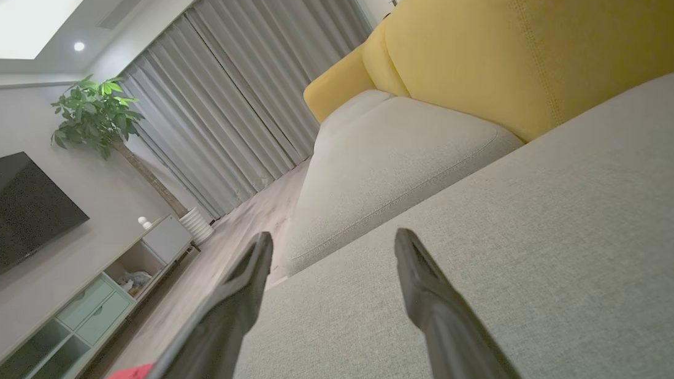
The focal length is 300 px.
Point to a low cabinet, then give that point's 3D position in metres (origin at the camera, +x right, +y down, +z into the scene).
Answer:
(91, 303), at (-1.649, 0.758, 1.890)

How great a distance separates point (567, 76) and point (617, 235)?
37.6cm

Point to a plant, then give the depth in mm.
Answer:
[99, 115], 2949 mm

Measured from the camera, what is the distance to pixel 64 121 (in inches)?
111.46

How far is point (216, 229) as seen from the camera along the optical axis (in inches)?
141.23

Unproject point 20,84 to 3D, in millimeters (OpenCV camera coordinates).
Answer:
(-2934, -981, 2699)

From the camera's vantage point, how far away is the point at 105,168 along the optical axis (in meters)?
3.04

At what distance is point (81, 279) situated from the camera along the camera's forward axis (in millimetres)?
2241

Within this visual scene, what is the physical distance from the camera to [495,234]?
288 mm

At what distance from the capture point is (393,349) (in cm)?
23.8

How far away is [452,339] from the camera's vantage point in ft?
0.22

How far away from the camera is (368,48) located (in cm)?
200.7

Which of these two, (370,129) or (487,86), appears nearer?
(487,86)

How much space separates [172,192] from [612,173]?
3.95 m

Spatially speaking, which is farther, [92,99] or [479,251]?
[92,99]

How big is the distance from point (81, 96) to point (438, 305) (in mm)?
3870

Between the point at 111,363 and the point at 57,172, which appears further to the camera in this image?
the point at 57,172

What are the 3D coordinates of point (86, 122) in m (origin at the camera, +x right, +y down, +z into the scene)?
(-2.444, -0.654, 2.906)

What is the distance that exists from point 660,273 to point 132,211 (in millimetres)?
3662
